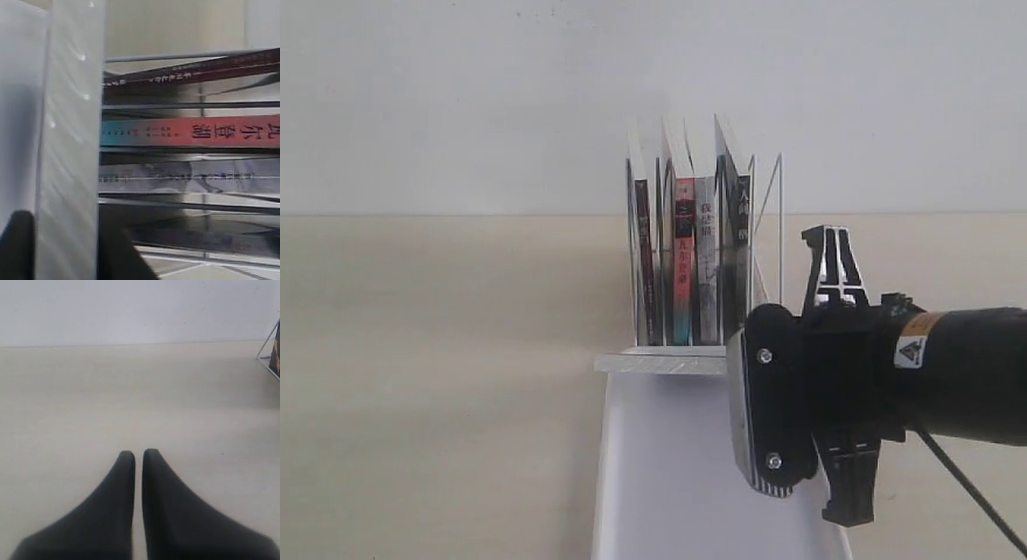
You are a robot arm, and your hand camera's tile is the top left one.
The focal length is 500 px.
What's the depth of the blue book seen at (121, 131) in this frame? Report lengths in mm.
About 327 mm.
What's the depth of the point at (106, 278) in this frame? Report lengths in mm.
About 90 mm.
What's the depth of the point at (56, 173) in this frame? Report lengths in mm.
About 91 mm.
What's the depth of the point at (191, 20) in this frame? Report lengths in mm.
About 488 mm.
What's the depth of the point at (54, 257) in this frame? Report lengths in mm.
About 88 mm.
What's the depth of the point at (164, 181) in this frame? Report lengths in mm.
About 307 mm.
